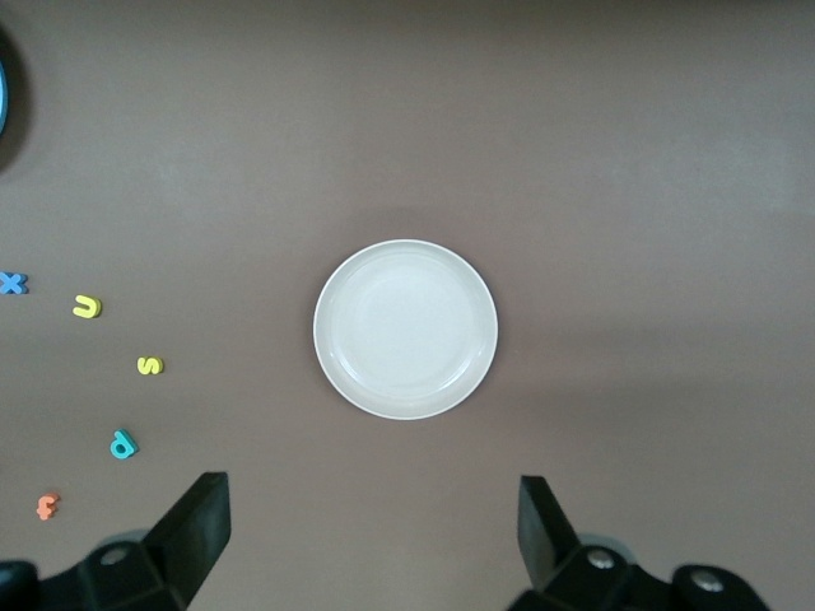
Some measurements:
the beige plate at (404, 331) side-to-side offset from the fingertips ... Right 0.7 cm.
forward reach from the gripper tips to the beige plate ... 38.6 cm.
